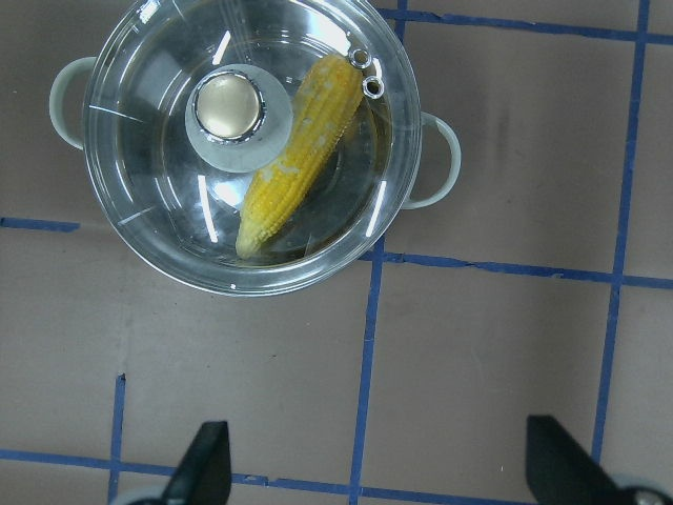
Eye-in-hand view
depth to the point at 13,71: 48.7 cm.
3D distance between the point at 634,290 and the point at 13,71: 65.6 cm.
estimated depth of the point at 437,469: 48.9 cm.
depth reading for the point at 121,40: 35.2 cm.
